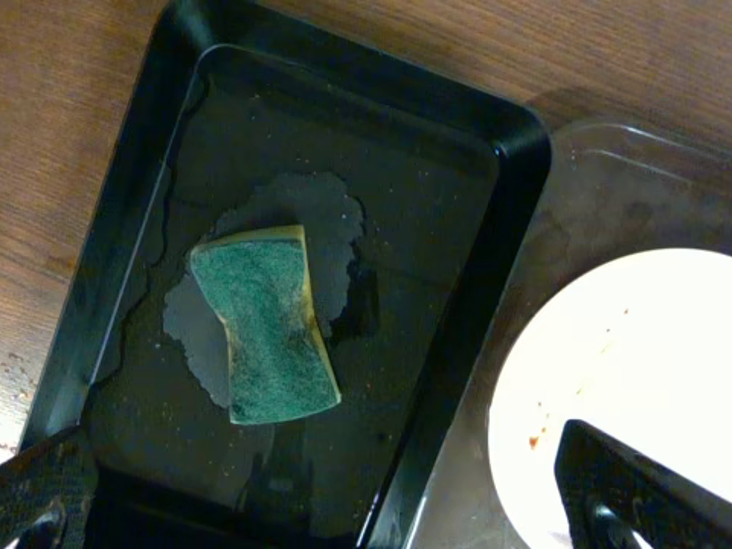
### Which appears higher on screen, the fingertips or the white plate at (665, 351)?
In the frame, the white plate at (665, 351) appears higher than the fingertips.

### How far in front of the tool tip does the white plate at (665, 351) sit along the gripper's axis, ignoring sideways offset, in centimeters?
Approx. 15.6 cm.

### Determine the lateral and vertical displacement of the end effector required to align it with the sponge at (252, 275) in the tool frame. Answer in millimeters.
To center the sponge at (252, 275) on the tool axis, the gripper moves 36 mm to the left and 31 mm down.

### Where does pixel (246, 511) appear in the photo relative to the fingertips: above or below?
In the photo, pixel (246, 511) is below the fingertips.

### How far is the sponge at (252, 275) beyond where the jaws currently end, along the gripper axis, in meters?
That'd be 0.141 m.

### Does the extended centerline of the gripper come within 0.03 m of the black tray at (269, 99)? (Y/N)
N.

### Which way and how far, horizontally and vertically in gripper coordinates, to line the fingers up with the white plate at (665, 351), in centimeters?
It's 18.8 cm to the right and 8.6 cm down.

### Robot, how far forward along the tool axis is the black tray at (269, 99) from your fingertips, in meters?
Approx. 0.203 m.

